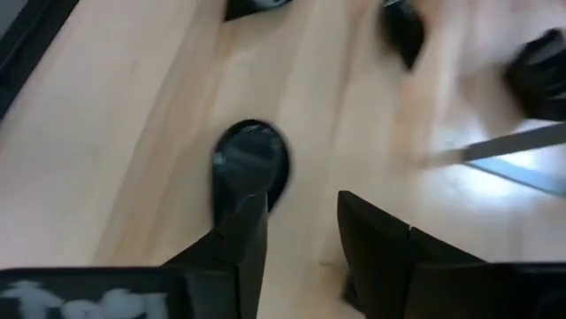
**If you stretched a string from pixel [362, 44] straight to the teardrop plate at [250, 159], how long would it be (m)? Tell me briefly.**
Somewhere around 0.146 meters.

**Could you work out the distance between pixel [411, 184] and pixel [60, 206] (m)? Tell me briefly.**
About 0.233 meters, straight-line.

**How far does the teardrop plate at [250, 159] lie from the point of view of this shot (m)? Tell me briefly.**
0.180 meters or so.

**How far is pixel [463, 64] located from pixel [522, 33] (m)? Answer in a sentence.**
I'd say 0.118 meters.

